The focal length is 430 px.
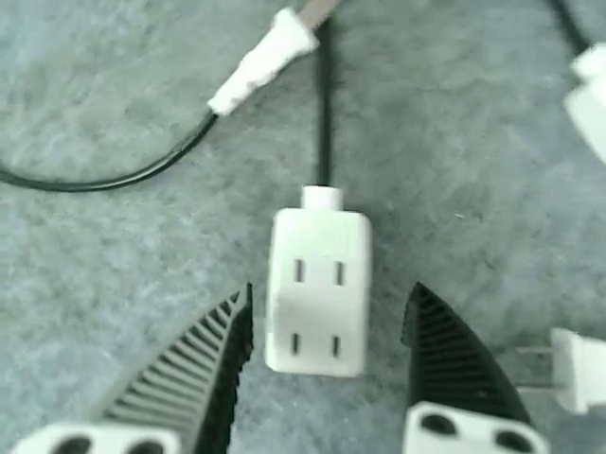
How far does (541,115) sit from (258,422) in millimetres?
125

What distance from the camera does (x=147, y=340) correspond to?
0.137 meters

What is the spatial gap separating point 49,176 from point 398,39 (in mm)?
109

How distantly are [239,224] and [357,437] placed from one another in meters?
0.078

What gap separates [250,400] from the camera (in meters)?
0.136

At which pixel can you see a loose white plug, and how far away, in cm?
(265, 61), 11.5 cm

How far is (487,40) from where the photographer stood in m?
0.118

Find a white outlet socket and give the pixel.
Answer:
[317, 289]

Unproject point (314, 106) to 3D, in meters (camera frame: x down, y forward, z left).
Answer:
(-0.034, 0.124, -0.006)

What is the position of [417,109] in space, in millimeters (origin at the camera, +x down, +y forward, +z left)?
(-33, 124, -35)

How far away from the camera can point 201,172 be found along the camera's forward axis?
12.8 centimetres

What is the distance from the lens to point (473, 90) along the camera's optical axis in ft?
0.401

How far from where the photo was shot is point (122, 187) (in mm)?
129

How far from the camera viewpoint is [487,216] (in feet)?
0.423

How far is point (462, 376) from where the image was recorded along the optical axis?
0.080m

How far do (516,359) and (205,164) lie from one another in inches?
4.47
